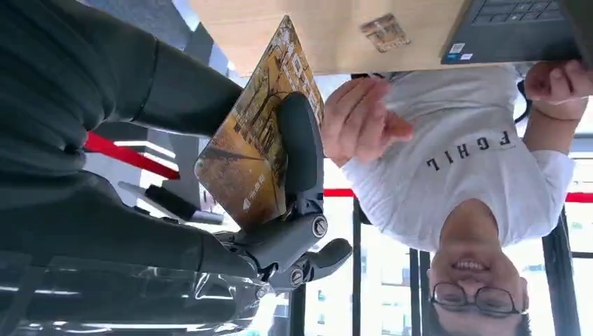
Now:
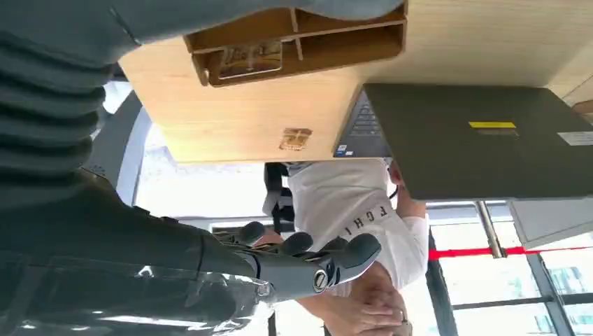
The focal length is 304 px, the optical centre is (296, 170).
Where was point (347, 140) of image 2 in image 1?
[466, 34]
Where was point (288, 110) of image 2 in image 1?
out of view
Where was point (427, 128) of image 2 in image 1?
out of view
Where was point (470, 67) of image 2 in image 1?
out of view
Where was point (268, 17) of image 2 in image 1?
out of view
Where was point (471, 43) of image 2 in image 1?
out of view
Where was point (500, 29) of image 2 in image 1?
out of view
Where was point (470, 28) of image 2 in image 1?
out of view
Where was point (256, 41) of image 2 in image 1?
out of view
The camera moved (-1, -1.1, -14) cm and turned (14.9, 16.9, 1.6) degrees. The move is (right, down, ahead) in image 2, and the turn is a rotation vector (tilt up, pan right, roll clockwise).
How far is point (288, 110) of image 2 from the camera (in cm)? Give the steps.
Same point in image 1: out of view, so can't triangulate
Depth by eye ~ 57.5 cm
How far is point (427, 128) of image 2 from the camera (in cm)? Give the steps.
Same point in image 1: out of view, so can't triangulate
Depth by eye ~ 44.8 cm
